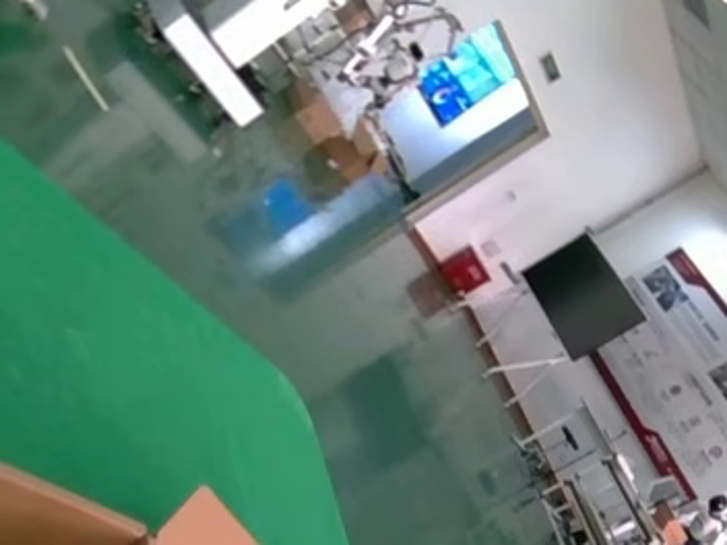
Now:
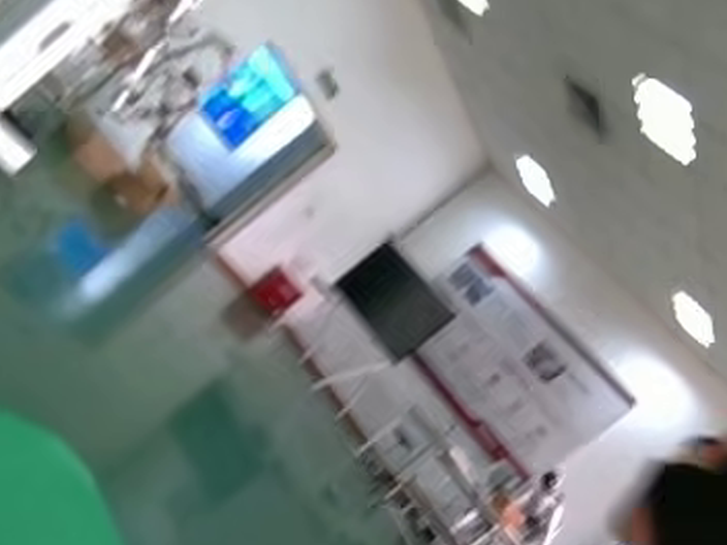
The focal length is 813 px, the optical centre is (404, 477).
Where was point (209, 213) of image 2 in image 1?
[411, 186]
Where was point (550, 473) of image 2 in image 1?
[719, 497]
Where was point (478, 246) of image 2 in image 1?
[679, 250]
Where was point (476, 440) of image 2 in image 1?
[644, 451]
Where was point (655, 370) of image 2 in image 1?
out of view
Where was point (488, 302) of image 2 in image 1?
[681, 309]
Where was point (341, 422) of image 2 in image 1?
[510, 410]
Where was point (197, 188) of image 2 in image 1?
[403, 161]
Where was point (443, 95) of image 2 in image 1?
[668, 89]
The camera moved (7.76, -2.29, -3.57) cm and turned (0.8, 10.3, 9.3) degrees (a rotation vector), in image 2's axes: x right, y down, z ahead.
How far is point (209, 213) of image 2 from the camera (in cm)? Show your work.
Match in image 1: (411, 186)
Lens distortion: small
Without the rotation = (411, 186) rotated by (-0.8, -10.3, -9.3) degrees = (217, 208)
Disparity in x = 217 - 209 = 8 px, too small to triangulate
Depth by eye ≈ 574.1 cm
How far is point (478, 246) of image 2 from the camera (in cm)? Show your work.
Match in image 1: (679, 250)
Lens distortion: small
Without the rotation = (679, 250) rotated by (-0.8, -10.3, -9.3) degrees = (487, 243)
Disparity in x = 487 - 478 = 9 px, too small to triangulate
Depth by eye ≈ 670.4 cm
